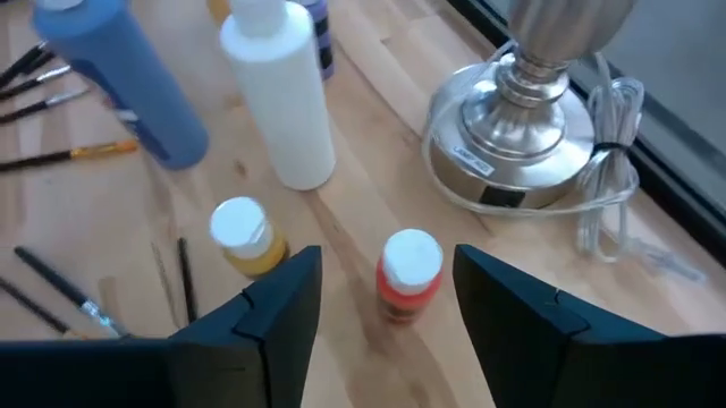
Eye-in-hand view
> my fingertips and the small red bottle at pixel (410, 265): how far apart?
59 mm
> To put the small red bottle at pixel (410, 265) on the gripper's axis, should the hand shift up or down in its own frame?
down
